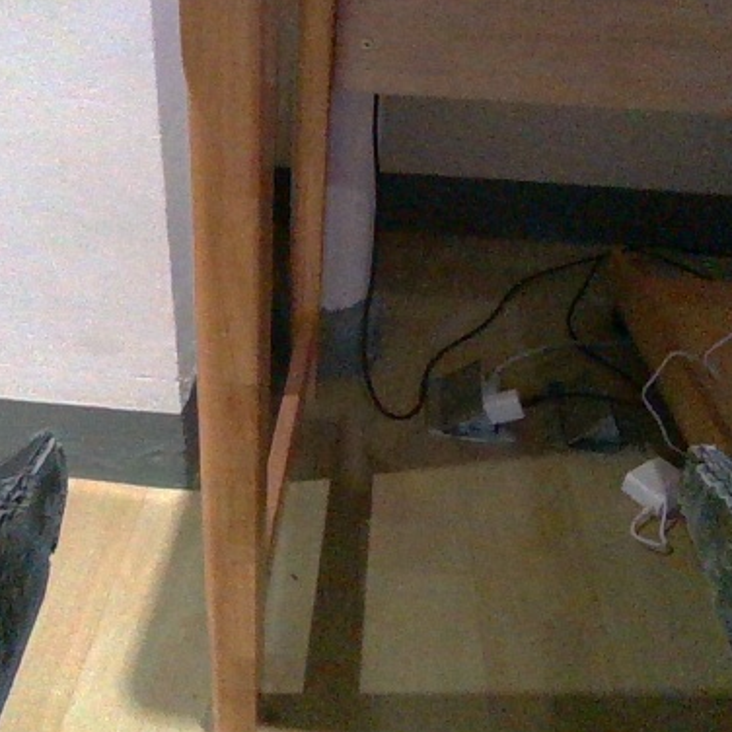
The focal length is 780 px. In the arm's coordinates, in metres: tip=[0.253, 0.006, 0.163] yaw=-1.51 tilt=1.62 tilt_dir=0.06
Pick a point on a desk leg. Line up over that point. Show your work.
Desk leg: pixel (226, 294)
Where the gripper would land: below the picture
Error right in the picture: about -0.043 m
Error up in the picture: about 0.282 m
Picture right, in the arm's axes = (cos(yaw), sin(yaw)) = (cos(-1.51), sin(-1.51)) = (0.061, -0.998)
Picture up, in the arm's axes = (-sin(yaw), cos(yaw)) = (0.998, 0.061)
Move = error right * picture right + error up * picture up = -0.043 * (0.061, -0.998) + 0.282 * (0.998, 0.061) = (0.279, 0.060) m
Target = tip + move = (0.253, 0.006) + (0.279, 0.060) = (0.532, 0.066) m
Length of the move = sqrt(0.279^2 + 0.060^2) = 0.285 m
Lined up already (within 0.02 m)? 0.285 >= 0.02, so no
